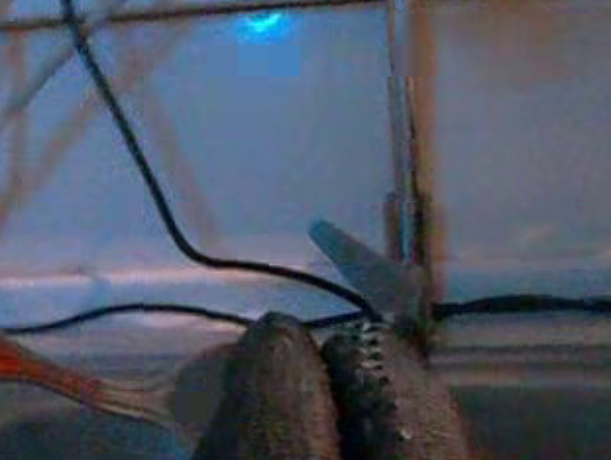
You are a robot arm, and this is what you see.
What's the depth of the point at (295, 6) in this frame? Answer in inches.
19.1
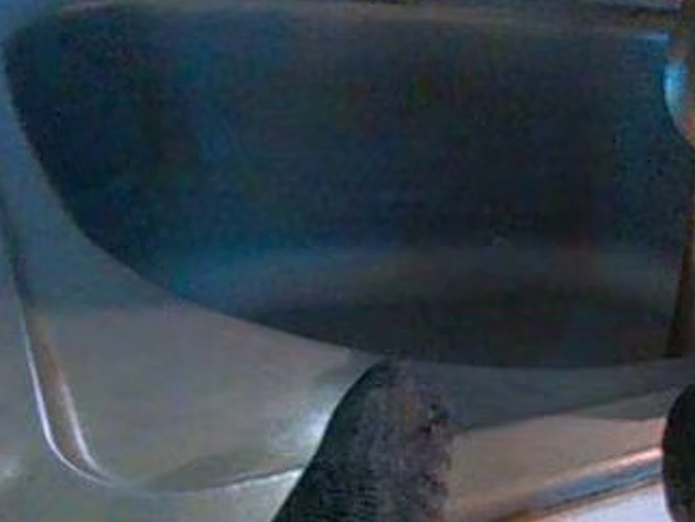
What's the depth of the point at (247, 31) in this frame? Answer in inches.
19.6
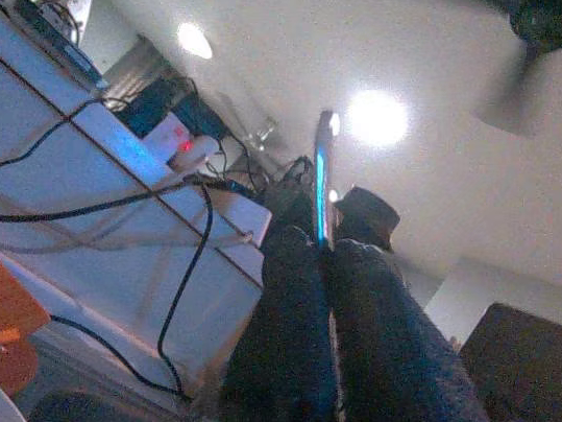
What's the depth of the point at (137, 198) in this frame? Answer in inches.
19.2
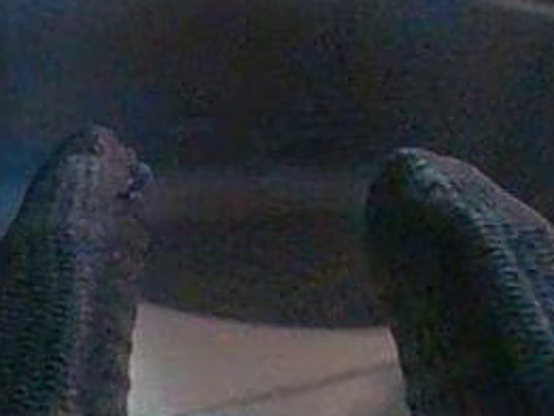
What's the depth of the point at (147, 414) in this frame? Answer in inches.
7.3
